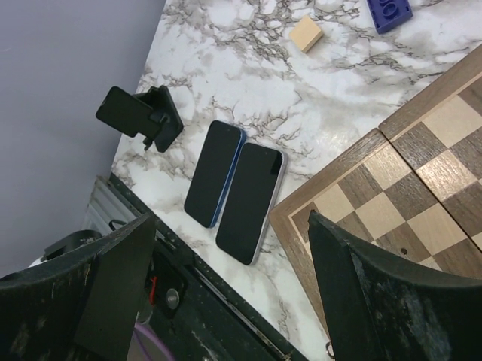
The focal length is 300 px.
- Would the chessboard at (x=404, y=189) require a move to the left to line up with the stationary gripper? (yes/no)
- Yes.
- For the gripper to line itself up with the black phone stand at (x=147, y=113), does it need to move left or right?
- Left.
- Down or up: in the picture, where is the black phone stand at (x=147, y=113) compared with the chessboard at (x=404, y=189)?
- Up.
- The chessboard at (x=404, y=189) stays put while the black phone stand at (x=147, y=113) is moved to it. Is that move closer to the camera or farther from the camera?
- Closer.
